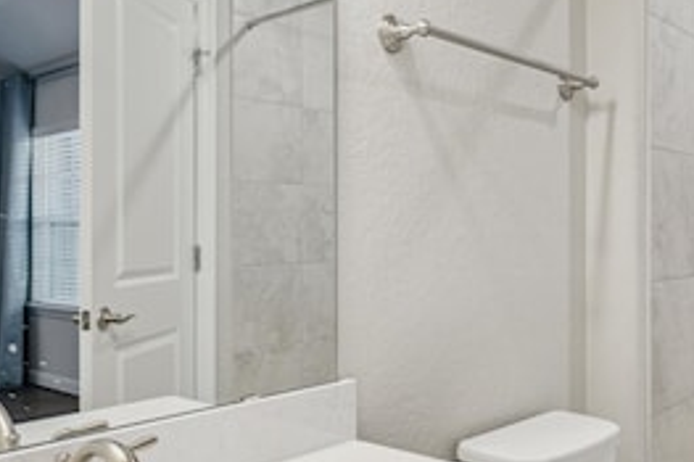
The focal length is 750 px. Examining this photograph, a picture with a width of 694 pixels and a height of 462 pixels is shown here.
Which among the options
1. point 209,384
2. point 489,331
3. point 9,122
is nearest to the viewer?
point 9,122

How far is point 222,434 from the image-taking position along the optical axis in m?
1.10

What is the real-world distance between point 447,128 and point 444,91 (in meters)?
0.07

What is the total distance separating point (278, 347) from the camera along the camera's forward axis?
3.95ft

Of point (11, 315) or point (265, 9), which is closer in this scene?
point (11, 315)

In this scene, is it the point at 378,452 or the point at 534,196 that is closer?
the point at 378,452

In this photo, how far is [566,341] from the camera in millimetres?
1766

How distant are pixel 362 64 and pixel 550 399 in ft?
2.99

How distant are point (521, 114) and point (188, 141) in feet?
2.62

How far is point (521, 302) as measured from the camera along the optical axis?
163cm

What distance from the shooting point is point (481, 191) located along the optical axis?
60.4 inches

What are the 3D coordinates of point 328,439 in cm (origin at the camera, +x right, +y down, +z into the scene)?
(-2, 33, 122)

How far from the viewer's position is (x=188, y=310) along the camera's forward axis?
3.73 feet

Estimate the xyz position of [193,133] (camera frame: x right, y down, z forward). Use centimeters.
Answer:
(-20, -14, 113)

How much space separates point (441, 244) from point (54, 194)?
0.71m

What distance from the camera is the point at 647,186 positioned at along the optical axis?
174cm

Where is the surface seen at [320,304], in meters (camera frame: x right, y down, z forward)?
(-0.03, 0.12, 1.26)

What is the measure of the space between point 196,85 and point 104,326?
1.16 feet

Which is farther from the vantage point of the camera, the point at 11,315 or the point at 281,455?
the point at 281,455

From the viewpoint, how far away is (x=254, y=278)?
47.1 inches

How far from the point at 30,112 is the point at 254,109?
1.05 ft

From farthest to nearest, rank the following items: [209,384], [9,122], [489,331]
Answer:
[489,331]
[209,384]
[9,122]

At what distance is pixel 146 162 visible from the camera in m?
1.08
